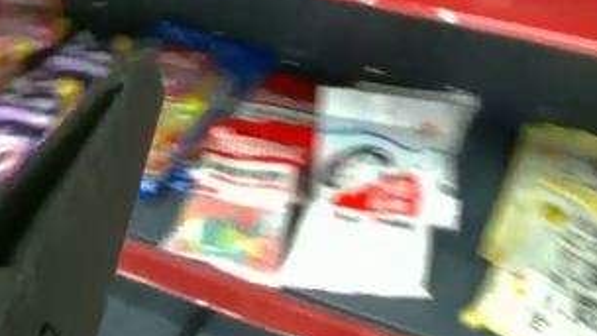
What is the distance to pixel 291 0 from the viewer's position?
754 millimetres

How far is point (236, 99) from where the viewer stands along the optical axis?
0.787 m

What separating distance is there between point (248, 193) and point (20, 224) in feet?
1.924

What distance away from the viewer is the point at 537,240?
0.616m

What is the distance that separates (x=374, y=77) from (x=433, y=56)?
9.0 cm

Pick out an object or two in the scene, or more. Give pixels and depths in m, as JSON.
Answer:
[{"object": "white bag", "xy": [379, 211], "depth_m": 0.641}]

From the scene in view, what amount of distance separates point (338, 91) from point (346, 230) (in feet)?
0.523

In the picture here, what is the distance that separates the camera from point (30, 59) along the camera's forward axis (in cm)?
88.7

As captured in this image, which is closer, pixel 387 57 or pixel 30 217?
pixel 30 217

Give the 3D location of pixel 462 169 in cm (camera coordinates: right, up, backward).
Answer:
(18.6, -0.3, -70.9)

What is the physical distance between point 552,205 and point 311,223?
24.3 cm

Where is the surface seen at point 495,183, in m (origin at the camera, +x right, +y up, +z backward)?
(0.218, -0.018, -0.691)

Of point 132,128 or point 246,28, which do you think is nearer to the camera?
point 132,128

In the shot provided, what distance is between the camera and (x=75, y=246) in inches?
3.73

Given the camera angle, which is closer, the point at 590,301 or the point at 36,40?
the point at 590,301

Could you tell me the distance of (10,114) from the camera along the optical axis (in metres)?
0.808

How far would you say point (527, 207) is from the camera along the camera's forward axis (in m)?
0.641

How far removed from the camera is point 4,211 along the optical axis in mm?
90
